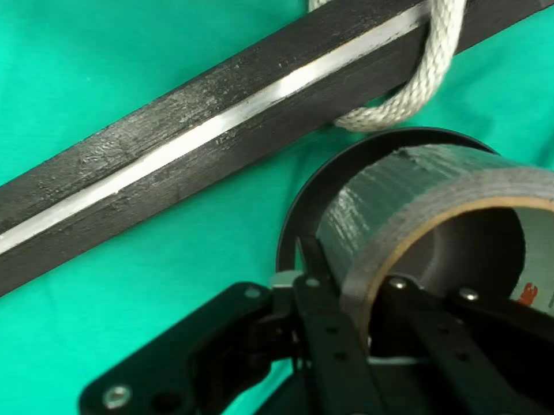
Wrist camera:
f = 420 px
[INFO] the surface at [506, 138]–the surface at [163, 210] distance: 0.25m.
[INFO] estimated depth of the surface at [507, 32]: 0.30m.
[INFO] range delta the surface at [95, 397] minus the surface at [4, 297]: -0.23m.
